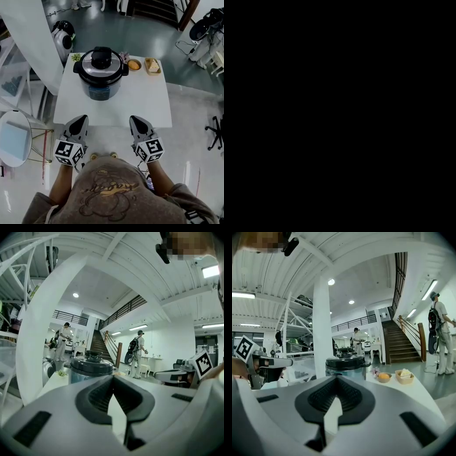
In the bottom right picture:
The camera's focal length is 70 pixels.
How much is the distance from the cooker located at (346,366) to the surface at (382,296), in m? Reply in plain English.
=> The distance separating the cooker located at (346,366) and the surface at (382,296) is roughly 7.50 metres.
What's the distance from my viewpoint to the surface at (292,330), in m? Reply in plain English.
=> The estimated depth of the surface at (292,330) from the camera is 0.97 metres.
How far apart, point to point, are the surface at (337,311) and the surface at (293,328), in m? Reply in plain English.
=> A straight line from the surface at (337,311) to the surface at (293,328) would be 7.27 metres long.
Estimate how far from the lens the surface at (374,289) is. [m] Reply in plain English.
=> Along the camera's viewing axis, the surface at (374,289) is 4.75 metres out.
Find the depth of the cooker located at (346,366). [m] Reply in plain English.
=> From the viewpoint of this photo, the cooker located at (346,366) is 0.31 metres away.
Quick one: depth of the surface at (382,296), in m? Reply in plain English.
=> Seen from the camera, the surface at (382,296) lies at a depth of 4.99 metres.
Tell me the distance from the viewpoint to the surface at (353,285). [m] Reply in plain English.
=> The picture puts the surface at (353,285) at a depth of 4.26 metres.
